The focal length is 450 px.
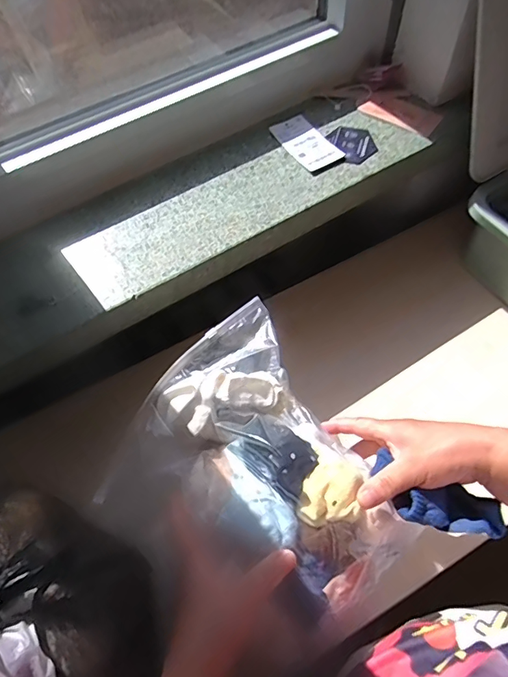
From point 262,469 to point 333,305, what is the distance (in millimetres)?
454

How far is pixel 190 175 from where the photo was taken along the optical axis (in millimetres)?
555

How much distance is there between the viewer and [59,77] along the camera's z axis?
2.848 ft

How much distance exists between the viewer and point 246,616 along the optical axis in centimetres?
32.4

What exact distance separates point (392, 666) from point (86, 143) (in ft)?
2.04

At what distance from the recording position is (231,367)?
45.6 centimetres

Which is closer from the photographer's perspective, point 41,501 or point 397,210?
point 41,501

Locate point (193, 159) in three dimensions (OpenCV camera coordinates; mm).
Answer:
(-77, -227, 567)

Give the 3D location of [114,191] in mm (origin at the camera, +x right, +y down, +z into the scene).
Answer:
(-172, -181, 550)

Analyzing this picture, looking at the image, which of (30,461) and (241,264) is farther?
(30,461)

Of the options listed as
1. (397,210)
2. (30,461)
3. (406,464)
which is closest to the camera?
(406,464)

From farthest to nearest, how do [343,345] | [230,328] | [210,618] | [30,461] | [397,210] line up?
[343,345]
[397,210]
[30,461]
[230,328]
[210,618]

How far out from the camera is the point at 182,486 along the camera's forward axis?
434 mm

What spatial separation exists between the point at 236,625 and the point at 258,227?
0.38 m

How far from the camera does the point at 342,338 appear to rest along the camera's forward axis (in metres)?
0.81

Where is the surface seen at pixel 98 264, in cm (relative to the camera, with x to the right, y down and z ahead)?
(-17.2, -8.1, 49.3)

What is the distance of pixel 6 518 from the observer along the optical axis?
0.34m

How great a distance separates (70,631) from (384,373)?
0.61 meters

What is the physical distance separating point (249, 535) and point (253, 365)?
191 millimetres

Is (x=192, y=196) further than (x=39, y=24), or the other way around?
(x=39, y=24)

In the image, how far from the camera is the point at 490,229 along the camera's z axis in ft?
1.83

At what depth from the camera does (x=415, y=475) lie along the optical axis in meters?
0.37

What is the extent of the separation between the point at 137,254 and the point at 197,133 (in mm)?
280
